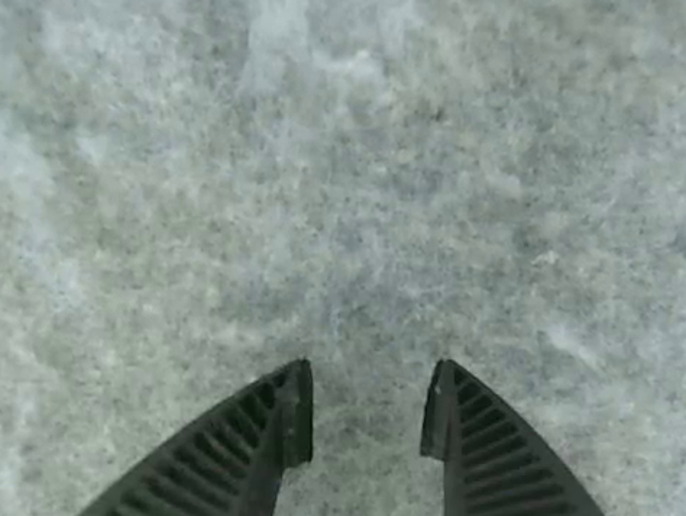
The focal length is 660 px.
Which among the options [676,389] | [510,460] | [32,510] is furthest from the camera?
[676,389]

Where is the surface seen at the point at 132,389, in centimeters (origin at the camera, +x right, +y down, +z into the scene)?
(-4.1, 2.5, 12.6)

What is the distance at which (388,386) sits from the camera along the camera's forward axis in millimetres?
135

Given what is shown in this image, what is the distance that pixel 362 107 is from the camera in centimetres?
13.2

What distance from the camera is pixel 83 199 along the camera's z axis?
0.124 meters

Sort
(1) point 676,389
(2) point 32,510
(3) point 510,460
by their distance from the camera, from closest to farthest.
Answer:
1. (3) point 510,460
2. (2) point 32,510
3. (1) point 676,389

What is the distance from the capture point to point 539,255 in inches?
5.52

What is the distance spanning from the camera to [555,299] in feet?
0.462

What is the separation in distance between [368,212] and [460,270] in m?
0.023

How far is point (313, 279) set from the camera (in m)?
0.132

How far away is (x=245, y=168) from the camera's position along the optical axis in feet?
0.423

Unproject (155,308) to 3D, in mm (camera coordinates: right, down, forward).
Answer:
(-36, 10, 127)

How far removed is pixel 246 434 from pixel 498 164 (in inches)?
2.96

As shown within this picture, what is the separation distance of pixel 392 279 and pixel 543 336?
3.5 cm

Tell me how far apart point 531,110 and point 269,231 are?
61mm

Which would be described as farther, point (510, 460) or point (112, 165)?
point (112, 165)

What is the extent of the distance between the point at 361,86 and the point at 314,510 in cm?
8.6

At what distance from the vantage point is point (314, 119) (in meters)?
0.131

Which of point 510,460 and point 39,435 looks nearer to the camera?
point 510,460

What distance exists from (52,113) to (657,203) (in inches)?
4.93

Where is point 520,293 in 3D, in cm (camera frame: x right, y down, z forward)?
(3.7, 0.8, 13.9)

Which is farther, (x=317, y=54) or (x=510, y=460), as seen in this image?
(x=317, y=54)

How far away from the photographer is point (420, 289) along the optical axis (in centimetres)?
13.6
